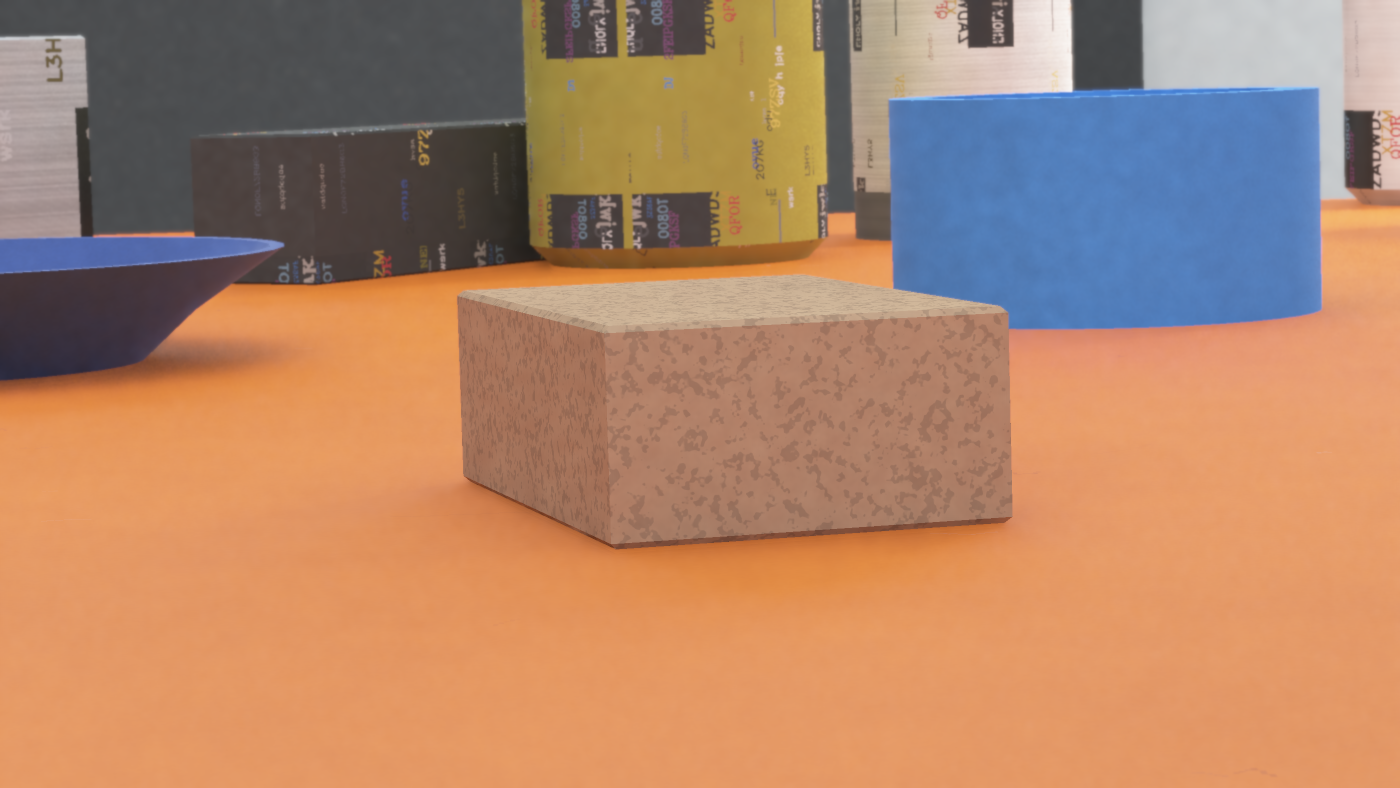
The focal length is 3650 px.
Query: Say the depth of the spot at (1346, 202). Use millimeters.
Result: 1289
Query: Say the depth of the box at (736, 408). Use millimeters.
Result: 443
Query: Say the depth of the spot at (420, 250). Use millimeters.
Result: 1019
